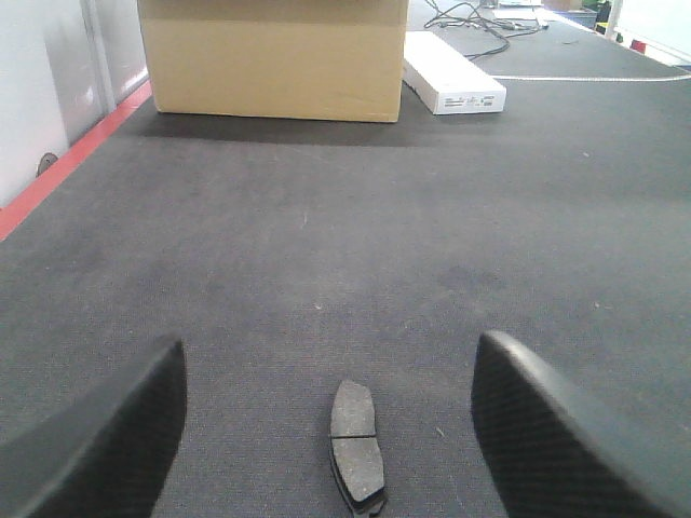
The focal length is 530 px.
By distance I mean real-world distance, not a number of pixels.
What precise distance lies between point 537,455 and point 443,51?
1.294 meters

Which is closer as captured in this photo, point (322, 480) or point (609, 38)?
point (322, 480)

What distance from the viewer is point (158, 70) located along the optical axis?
0.961 m

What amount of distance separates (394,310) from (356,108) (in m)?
0.548

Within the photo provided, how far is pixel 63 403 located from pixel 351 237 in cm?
34.2

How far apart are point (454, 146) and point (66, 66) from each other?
66.0 centimetres

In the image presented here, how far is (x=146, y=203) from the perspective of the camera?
2.293 ft

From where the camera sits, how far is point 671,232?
0.662 m

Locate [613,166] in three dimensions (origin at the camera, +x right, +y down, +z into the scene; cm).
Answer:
(43.5, -10.6, 83.3)

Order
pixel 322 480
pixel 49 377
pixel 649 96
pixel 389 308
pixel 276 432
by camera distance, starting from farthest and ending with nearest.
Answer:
pixel 649 96
pixel 389 308
pixel 49 377
pixel 276 432
pixel 322 480

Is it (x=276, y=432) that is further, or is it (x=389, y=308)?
(x=389, y=308)

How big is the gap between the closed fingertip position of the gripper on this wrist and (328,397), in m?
0.320

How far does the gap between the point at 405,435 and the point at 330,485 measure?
0.068m

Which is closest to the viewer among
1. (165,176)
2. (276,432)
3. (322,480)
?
(322,480)

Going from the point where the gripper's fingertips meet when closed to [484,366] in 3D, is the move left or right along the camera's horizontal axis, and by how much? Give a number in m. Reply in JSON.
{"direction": "right", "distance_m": 0.032}

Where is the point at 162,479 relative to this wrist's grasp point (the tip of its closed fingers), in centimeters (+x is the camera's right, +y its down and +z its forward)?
(-3.4, 1.9, -1.3)

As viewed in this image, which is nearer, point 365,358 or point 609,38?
point 365,358

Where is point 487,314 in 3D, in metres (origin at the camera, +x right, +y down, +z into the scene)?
(0.149, 0.077, 0.517)

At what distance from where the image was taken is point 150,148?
0.865 meters

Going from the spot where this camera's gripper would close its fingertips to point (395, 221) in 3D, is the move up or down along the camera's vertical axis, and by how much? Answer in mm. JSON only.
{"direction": "up", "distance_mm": 47}

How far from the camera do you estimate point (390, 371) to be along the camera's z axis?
0.450 m

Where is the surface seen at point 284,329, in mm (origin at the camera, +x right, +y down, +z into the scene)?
(-45, 87, 493)

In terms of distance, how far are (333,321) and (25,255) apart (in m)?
0.352

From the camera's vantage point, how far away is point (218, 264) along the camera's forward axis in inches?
22.88

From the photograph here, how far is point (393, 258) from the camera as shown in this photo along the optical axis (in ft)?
1.964

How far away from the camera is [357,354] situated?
466mm

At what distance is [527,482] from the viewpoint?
3.77 inches
